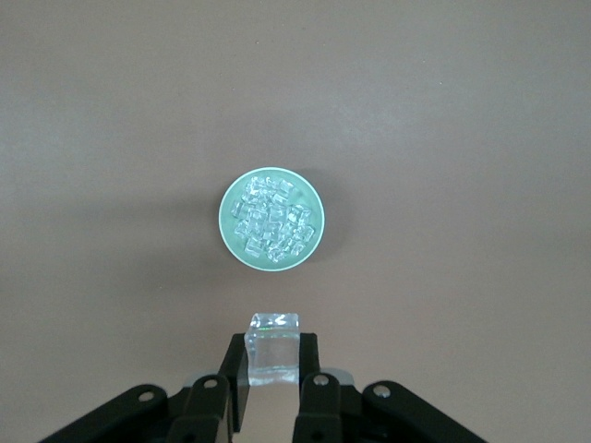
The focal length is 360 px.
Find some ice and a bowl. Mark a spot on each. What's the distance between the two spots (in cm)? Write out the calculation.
Ice: pixel (271, 337), depth: about 14.2 cm
Bowl: pixel (305, 196), depth: about 48.1 cm
Gap in the image plane: about 8.4 cm
Depth gap = 48.1 - 14.2 = 33.9 cm
Distance = sqrt(gap in the image plane^2 + depth gap^2) = sqrt(8.4^2 + 33.9^2) = 34.9 cm
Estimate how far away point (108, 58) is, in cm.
46.8
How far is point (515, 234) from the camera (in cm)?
50.9
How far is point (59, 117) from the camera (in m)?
0.48
